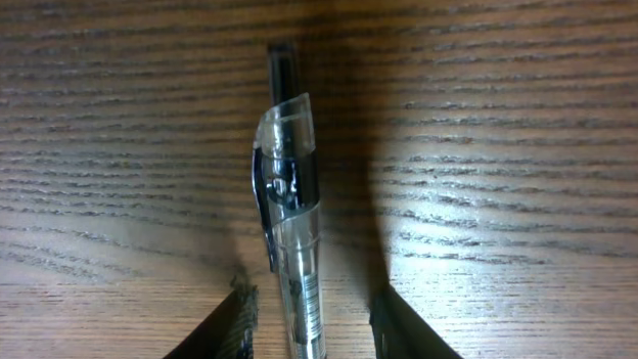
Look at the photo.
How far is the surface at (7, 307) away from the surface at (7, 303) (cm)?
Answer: 0.2 centimetres
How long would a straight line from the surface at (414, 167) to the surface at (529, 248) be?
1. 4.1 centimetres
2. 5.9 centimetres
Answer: 1. 4.1 centimetres
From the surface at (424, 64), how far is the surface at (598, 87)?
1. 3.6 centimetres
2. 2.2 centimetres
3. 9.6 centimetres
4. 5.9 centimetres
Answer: 1. 3.6 centimetres
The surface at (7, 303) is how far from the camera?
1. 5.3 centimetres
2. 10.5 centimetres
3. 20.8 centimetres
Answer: 2. 10.5 centimetres
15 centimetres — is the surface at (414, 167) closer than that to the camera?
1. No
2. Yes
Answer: 2. Yes
